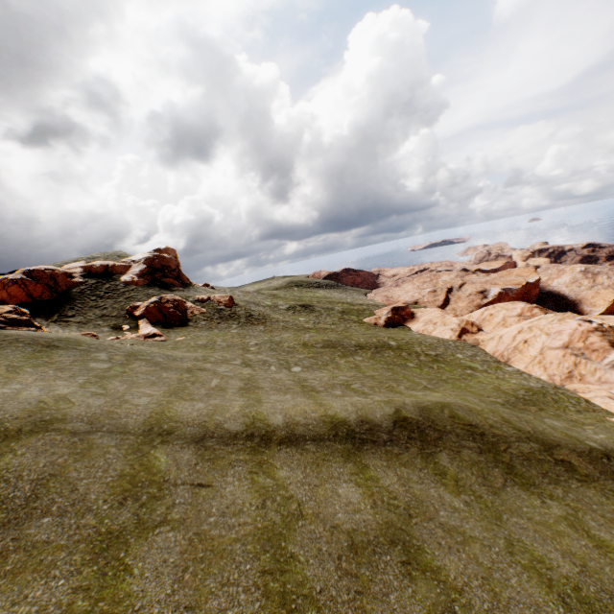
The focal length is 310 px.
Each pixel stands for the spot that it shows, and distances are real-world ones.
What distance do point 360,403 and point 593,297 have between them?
3107 inches

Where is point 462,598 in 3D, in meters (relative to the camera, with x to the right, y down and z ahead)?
(3.37, 6.29, 6.64)

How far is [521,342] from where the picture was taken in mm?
32625

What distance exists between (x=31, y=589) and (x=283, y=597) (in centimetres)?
435

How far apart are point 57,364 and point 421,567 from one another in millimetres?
16344

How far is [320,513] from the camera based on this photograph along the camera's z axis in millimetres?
8070

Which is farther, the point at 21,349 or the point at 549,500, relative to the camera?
the point at 21,349

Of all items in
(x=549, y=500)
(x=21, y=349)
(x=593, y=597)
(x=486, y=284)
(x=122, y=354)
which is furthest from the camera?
(x=486, y=284)

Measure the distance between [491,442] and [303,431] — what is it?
8.43m

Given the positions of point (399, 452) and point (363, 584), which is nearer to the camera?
point (363, 584)

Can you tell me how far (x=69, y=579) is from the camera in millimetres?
5461

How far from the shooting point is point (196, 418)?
36.4 feet

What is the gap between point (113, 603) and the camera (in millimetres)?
5223

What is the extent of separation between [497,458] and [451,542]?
595cm

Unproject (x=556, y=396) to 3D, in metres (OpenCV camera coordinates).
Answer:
(19.61, 7.04, 24.09)

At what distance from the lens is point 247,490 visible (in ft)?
27.5

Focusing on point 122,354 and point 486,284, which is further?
point 486,284

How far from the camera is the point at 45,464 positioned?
7512mm

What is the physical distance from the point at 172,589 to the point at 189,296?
3774 centimetres

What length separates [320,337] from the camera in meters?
36.0

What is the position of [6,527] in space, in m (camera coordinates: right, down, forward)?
(-5.93, 4.34, 6.05)

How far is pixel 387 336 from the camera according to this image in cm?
3862

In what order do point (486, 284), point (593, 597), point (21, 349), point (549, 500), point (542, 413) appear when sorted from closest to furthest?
point (593, 597) → point (549, 500) → point (21, 349) → point (542, 413) → point (486, 284)
